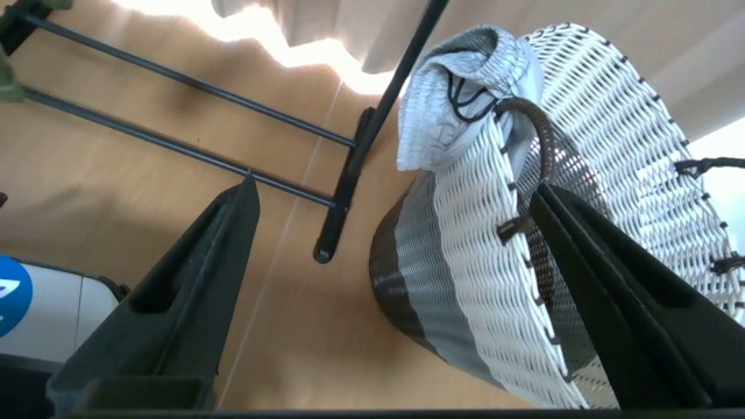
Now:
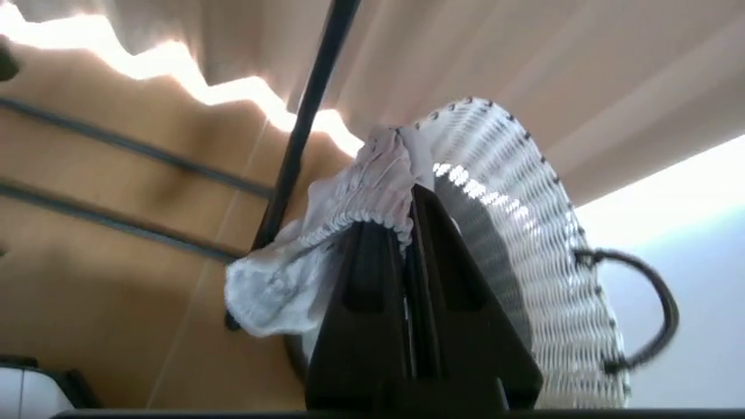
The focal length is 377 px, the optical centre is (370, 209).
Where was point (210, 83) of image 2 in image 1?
[291, 43]
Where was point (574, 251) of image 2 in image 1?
[676, 165]
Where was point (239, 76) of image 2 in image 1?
[317, 37]
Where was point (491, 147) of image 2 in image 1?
[584, 76]
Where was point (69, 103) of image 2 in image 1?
[169, 61]
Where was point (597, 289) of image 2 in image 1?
[704, 195]
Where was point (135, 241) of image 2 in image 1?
[230, 184]
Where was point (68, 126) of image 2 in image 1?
[169, 81]
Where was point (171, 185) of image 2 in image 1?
[260, 135]
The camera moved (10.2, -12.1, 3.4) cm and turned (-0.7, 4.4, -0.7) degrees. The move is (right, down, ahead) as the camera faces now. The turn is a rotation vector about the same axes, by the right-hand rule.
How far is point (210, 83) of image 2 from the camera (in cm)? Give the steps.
Match in image 1: (291, 43)
Lens distortion: small
Corrected for the turn = (291, 43) rotated by (0.7, -4.4, 0.7) degrees = (262, 33)
Parallax in x = 262 - 210 = 52 px
Pixels from centre = 262 - 370 = -108 px
Depth = (focal length * move right - pixels from centre * move ahead) / parallax = (377 * 10.2 - (-108) * 3.4) / 52 = (3845.4 - (-367.2)) / 52 = 4212.6 / 52 = 81.0 cm
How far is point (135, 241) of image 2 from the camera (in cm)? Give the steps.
Match in image 1: (230, 184)
Lens distortion: small
Corrected for the turn = (230, 184) rotated by (0.7, -4.4, 0.7) degrees = (196, 177)
Parallax in y = 177 - 241 = -64 px
Pixels from centre = 177 - 209 = -32 px
Depth = (focal length * move down - pixels from centre * move ahead) / parallax = (377 * (-12.1) - (-32) * 3.4) / (-64) = (-4561.7 - (-108.8)) / (-64) = -4452.9 / (-64) = 69.6 cm
